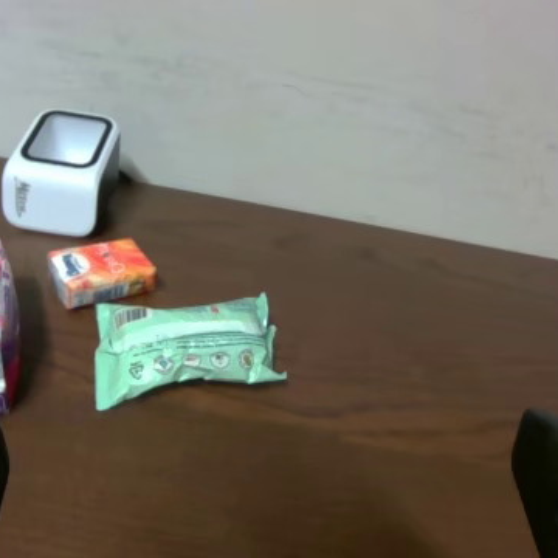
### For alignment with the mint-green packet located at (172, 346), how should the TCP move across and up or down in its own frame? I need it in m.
To line the gripper up with the mint-green packet located at (172, 346) in its own frame, it should move 0.052 metres to the left and 0.102 metres down.

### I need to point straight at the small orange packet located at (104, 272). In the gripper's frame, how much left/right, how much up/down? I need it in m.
It's 0.117 metres to the left and 0.088 metres down.

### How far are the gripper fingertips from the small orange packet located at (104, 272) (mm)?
Something like 320 millimetres.

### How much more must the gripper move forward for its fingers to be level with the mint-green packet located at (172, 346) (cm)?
Close to 20.1 centimetres.

